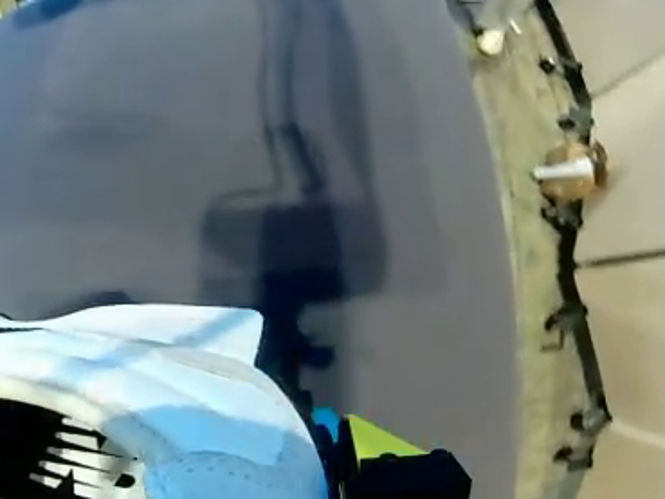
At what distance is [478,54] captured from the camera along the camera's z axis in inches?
55.22

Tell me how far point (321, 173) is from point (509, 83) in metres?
1.406

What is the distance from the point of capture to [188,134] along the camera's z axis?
39.8 cm

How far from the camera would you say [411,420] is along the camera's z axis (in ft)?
1.271

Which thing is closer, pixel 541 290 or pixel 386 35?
pixel 386 35

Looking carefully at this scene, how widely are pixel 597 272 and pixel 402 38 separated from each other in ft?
3.503

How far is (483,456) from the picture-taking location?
1.289ft

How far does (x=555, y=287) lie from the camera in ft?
4.259

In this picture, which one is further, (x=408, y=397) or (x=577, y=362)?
(x=577, y=362)

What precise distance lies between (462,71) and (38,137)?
0.570m

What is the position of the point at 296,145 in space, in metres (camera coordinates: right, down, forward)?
(-0.039, -0.117, 0.414)

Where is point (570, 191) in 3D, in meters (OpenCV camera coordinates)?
(0.873, -0.222, 1.194)

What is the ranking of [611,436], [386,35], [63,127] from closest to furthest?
1. [63,127]
2. [386,35]
3. [611,436]

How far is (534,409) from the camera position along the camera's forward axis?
1.220 metres

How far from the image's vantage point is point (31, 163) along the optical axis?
36.4cm

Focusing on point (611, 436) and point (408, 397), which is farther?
point (611, 436)

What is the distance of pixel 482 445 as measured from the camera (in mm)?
394

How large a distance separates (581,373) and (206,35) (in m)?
1.649

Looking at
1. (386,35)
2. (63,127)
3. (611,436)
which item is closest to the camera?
(63,127)

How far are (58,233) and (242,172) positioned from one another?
9.12 inches

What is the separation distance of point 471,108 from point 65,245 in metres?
0.527

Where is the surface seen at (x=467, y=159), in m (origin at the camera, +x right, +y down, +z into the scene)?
(0.167, -0.112, 0.443)

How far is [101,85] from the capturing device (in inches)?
15.35
